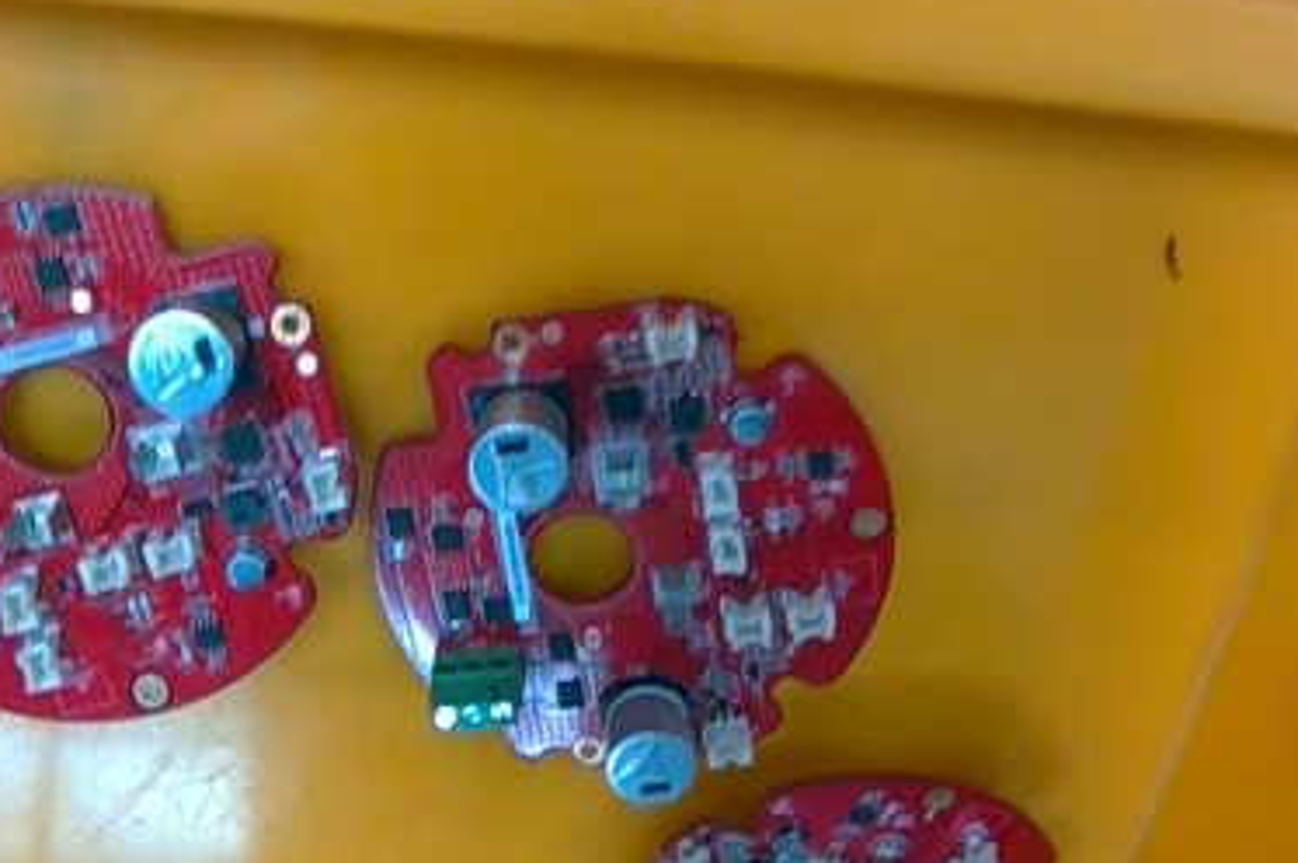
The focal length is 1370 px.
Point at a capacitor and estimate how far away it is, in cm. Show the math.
Pixel: (652, 742)
Endpoints: (652, 683), (652, 805)
Apparent size = 805 − 683 = 122 px
True size ≈ 2.2 cm
Depth = focal length × true size / apparent size = 1370 × 2.2 / 122 = 24.7 cm
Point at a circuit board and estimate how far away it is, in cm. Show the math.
Pixel: (227, 426)
Endpoints: (43, 190), (87, 717)
Apparent size = √((87 − 43)² + (717 − 190)²) = 529 px
True size ≈ 9.3 cm
Depth = focal length × true size / apparent size = 1370 × 9.3 / 529 = 24.1 cm
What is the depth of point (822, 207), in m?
0.23
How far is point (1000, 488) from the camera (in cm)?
25.4
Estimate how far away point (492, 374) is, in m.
0.23
